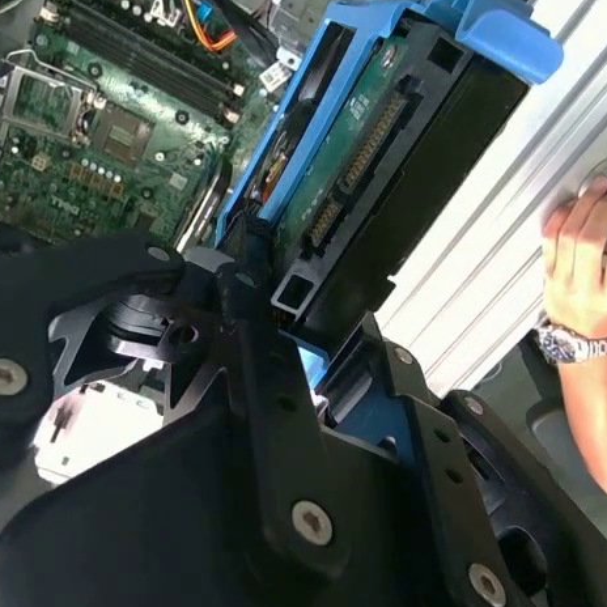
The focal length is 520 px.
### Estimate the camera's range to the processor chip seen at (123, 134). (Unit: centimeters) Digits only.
42.8

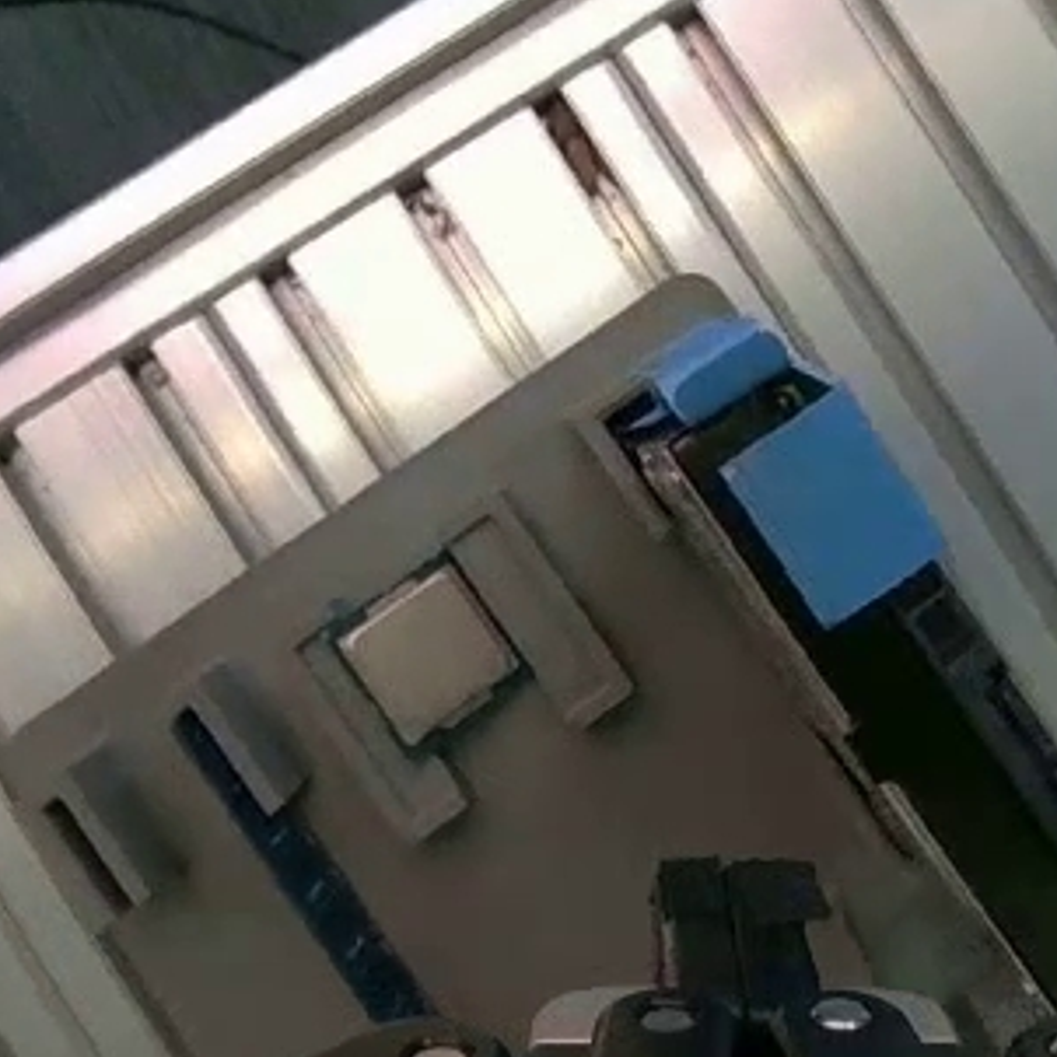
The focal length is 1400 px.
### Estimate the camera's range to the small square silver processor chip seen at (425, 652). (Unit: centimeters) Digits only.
32.3

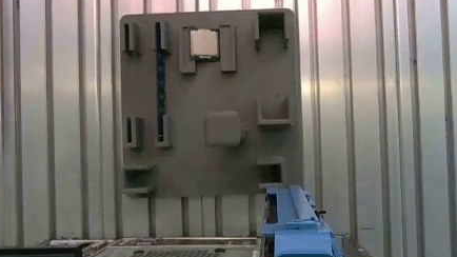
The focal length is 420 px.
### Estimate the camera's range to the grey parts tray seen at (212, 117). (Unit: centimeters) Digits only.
35.4

